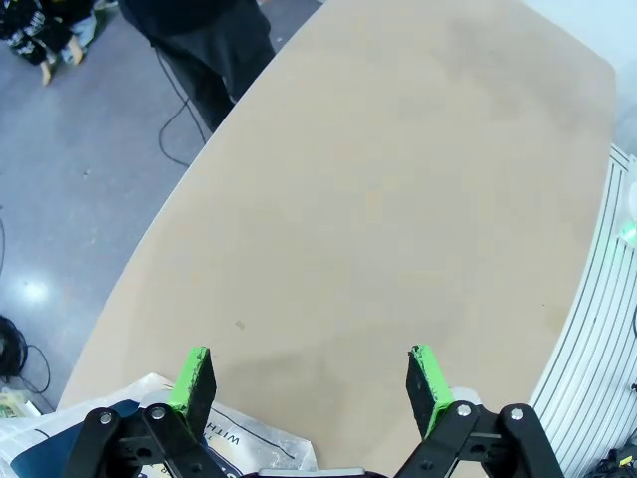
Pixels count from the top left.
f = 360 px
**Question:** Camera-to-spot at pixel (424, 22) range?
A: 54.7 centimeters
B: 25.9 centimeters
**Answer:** A

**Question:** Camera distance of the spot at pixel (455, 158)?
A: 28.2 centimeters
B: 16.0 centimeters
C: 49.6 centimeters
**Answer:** C

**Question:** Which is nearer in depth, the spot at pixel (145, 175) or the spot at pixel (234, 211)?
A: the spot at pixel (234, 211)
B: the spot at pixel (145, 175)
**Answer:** A

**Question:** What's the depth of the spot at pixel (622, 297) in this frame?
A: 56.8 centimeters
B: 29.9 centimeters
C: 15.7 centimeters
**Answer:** A

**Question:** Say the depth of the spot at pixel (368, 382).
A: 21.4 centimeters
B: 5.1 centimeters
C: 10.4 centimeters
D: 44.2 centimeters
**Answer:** D

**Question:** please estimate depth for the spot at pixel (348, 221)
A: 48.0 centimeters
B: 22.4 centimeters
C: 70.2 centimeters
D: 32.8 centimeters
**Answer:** A

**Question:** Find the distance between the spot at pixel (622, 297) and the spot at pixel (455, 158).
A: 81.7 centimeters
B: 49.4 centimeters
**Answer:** B

